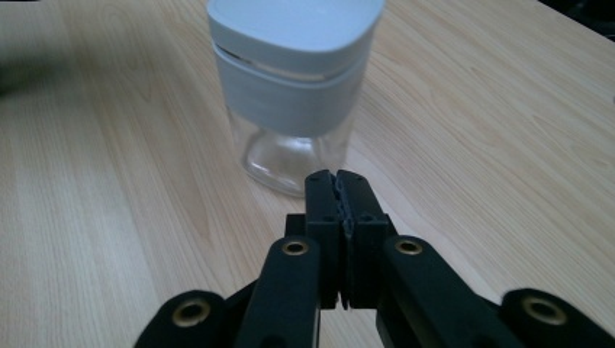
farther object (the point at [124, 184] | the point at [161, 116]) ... point at [161, 116]
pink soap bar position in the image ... Can't see any pink soap bar
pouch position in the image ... Not visible
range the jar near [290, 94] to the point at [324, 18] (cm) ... 4
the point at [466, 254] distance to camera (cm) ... 21
